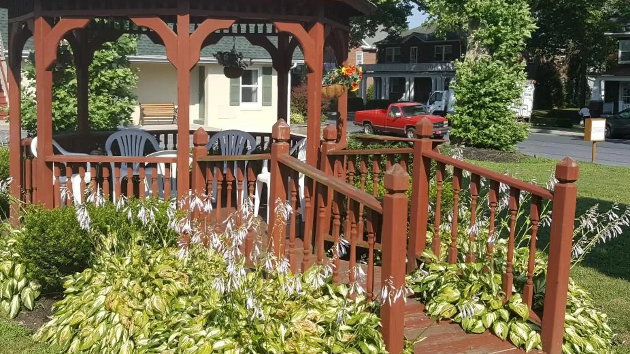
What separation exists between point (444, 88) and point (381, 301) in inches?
1883

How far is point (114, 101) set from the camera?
48.4 feet

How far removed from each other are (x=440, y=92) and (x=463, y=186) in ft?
97.0

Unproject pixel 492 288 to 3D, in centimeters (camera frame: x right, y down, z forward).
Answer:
(130, 82, 539)

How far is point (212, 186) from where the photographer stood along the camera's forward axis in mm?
6165

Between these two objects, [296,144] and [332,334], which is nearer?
[332,334]

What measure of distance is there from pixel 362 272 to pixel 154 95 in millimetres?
23176

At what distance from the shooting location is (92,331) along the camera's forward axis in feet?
16.5

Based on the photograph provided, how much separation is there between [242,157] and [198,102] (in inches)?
865

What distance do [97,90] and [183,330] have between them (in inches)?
428

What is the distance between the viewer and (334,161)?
733 cm

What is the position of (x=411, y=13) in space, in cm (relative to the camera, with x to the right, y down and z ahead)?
(575, -985, 4276)

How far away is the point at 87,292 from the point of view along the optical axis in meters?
5.36

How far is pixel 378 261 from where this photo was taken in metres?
6.63

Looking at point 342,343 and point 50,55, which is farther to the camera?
point 50,55

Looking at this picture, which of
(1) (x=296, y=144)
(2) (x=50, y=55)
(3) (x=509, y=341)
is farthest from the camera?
(1) (x=296, y=144)

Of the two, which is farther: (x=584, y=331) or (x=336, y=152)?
(x=336, y=152)

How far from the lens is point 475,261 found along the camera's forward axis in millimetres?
5771

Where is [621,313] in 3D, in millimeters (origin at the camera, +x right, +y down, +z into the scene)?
(2654, 1174, 6426)

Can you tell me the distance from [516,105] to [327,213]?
16.5 m

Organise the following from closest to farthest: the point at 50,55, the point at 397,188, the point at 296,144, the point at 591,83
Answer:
the point at 397,188, the point at 50,55, the point at 296,144, the point at 591,83

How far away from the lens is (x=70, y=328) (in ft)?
16.9

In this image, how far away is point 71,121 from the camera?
1395cm
